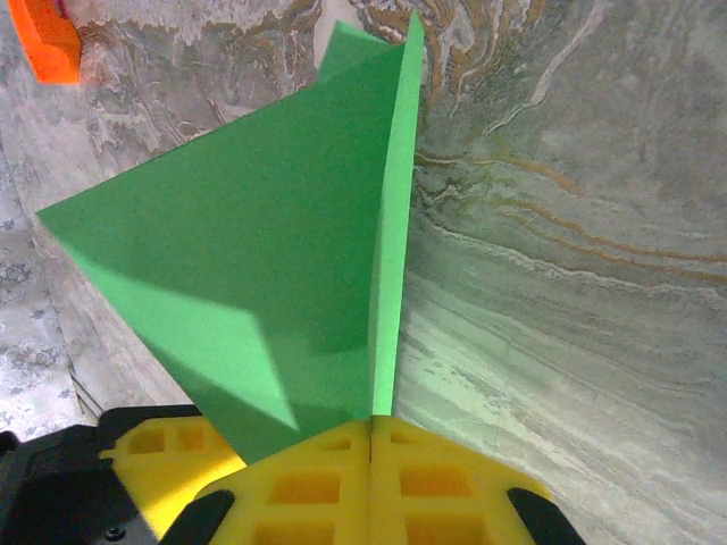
My fingers vs the paper located at 284,226: how far apart, left to right?
Answer:
0.8in left
After a 2.8in push forward along its pointing axis, is the end effector still shy of the paper located at 284,226?
a) Yes
b) No
Answer:
b
Identify whether the end effector should move up or down in the wrist image to point at the paper located at 284,226.
a) up
b) down
Answer:
a
